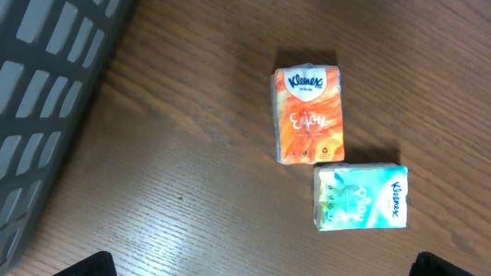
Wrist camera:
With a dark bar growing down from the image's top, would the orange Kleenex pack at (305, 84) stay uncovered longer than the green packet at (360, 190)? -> No
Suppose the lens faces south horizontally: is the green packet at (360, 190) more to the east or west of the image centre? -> West
